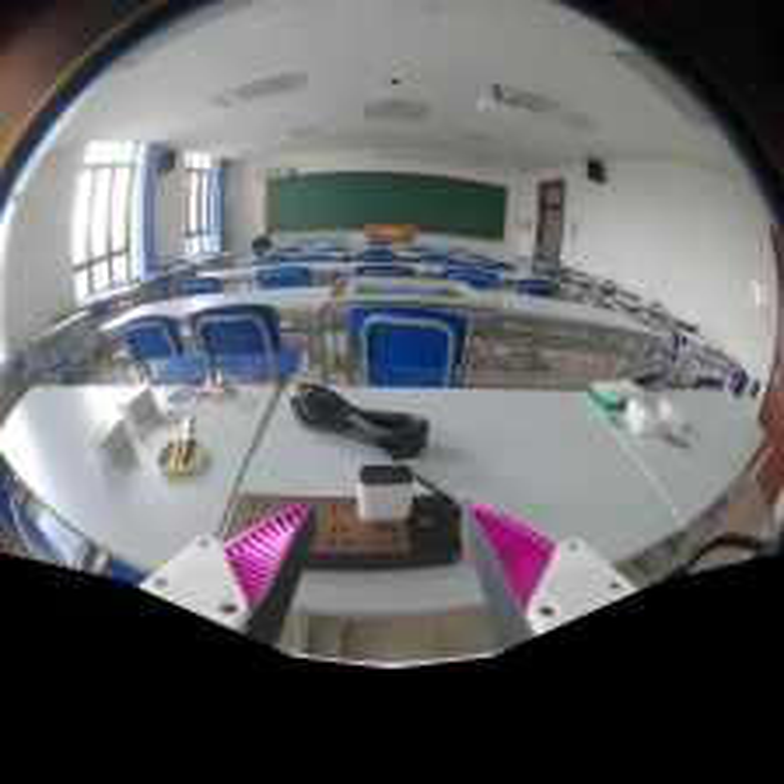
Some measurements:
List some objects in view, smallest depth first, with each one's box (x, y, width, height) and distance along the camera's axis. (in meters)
1. white charger: [357, 466, 56, 56]; 0.259 m
2. yellow scissors: [158, 416, 48, 60]; 0.353 m
3. white box: [119, 385, 42, 39]; 0.421 m
4. white box: [626, 396, 36, 38]; 0.436 m
5. blue chair: [119, 315, 91, 70]; 0.959 m
6. blue chair: [350, 308, 119, 80]; 0.993 m
7. blue chair: [189, 304, 112, 81]; 1.040 m
8. blue chair: [178, 276, 42, 22]; 1.646 m
9. blue chair: [256, 266, 56, 24]; 1.812 m
10. blue chair: [444, 266, 53, 24]; 1.871 m
11. blue chair: [518, 280, 42, 18]; 1.886 m
12. blue curtain: [210, 158, 18, 94]; 4.744 m
13. green chalkboard: [266, 172, 242, 70]; 5.625 m

